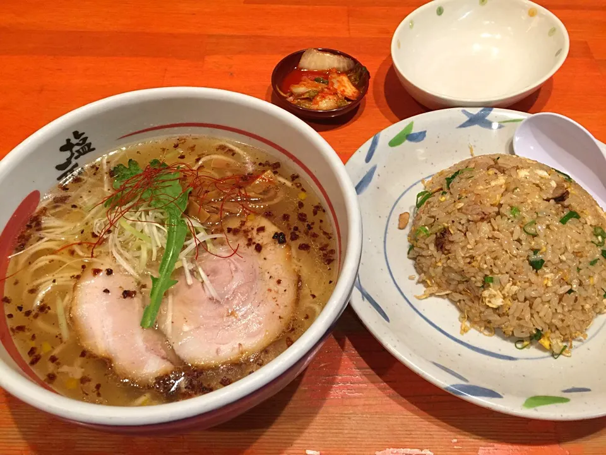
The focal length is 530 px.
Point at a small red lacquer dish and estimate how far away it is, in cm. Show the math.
Location: (294, 76)
Edge pixels: (271, 78), (365, 95)
Apparent size = √((365 - 271)² + (95 - 78)²) = 96 px
Actual size ≈ 8.1 cm
Depth = focal length · actual size / apparent size = 530 · 8.1 / 96 = 44.7 cm
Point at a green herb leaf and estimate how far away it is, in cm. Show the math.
Location: (175, 222)
Edge pixels: (149, 162), (152, 326)
Apparent size = √((152 - 149)² + (326 - 162)²) = 164 px
Actual size ≈ 9.7 cm
Depth = focal length · actual size / apparent size = 530 · 9.7 / 164 = 31.3 cm
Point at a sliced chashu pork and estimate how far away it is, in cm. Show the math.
Location: (237, 303)
Edge pixels: (179, 356), (286, 243)
Apparent size = √((286 - 179)² + (356 - 243)²) = 156 px
Actual size ≈ 8.8 cm
Depth = focal length · actual size / apparent size = 530 · 8.8 / 156 = 29.9 cm
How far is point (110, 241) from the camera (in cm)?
30.5
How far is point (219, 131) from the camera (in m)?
0.332
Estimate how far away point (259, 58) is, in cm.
48.6
